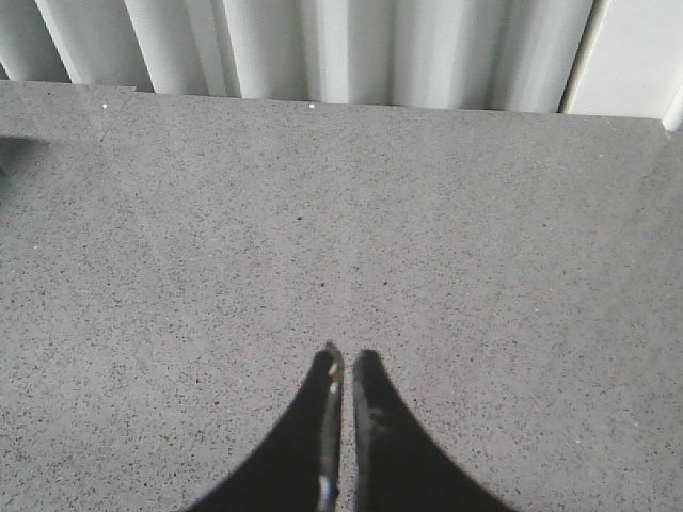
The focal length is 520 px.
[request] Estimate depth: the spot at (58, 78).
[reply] About 75.0cm
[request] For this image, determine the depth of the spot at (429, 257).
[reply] About 51.3cm
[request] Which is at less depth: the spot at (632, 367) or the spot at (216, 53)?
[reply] The spot at (632, 367)
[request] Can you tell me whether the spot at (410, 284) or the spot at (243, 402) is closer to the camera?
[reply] The spot at (243, 402)
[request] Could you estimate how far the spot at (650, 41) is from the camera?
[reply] About 57.0cm
